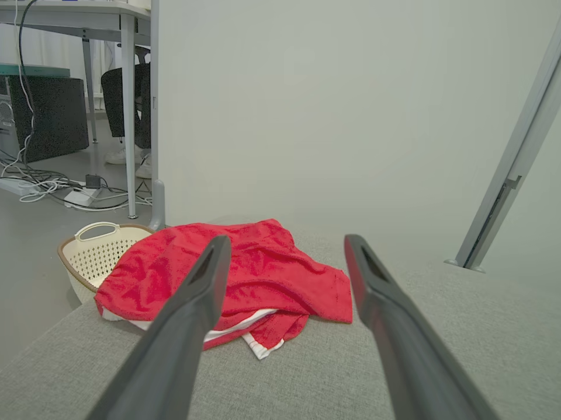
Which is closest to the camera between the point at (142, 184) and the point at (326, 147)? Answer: The point at (326, 147)
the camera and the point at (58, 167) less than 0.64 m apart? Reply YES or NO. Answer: NO
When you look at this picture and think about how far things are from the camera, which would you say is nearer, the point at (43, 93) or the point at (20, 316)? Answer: The point at (20, 316)
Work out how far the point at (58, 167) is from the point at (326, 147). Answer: ~1.466 m
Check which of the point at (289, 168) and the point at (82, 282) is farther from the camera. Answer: The point at (289, 168)
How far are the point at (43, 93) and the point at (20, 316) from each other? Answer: ~1.182 m
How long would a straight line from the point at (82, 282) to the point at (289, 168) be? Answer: ~0.580 m
